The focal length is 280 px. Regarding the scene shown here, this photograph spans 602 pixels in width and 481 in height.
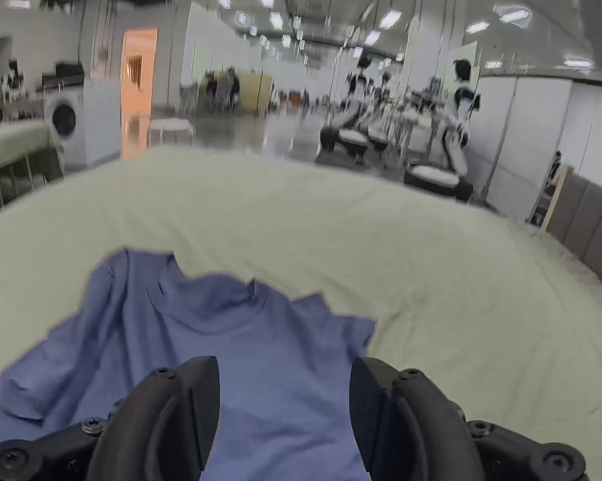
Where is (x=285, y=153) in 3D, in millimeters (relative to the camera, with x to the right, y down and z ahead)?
(-213, -1239, 3800)

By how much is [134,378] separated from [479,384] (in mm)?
396

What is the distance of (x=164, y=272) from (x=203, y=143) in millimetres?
3964

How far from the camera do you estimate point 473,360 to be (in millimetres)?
312

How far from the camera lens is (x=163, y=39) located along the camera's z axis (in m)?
5.288

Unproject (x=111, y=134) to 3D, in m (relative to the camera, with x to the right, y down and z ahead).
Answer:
(-1.849, -1.051, 2.153)

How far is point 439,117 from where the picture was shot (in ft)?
7.274

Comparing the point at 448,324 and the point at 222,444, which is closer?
the point at 222,444

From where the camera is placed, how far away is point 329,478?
0.548 ft

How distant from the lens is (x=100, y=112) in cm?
188.4

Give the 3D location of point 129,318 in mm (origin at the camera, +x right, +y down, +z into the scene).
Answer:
(-186, 86, 257)

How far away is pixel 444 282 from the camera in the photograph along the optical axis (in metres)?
0.479

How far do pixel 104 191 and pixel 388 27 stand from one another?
27.536 ft

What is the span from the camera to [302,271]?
43.3 centimetres

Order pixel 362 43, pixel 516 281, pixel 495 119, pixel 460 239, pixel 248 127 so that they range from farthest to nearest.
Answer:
pixel 362 43
pixel 248 127
pixel 495 119
pixel 460 239
pixel 516 281

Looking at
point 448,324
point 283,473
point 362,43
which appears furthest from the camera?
point 362,43

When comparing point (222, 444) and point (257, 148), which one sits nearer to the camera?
point (222, 444)

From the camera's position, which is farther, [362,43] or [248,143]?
[362,43]

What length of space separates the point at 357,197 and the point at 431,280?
411mm

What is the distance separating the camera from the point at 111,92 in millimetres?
1945

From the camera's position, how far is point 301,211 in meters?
0.646

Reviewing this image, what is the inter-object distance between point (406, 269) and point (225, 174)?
23.45 inches

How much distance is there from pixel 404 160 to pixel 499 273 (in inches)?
176.61
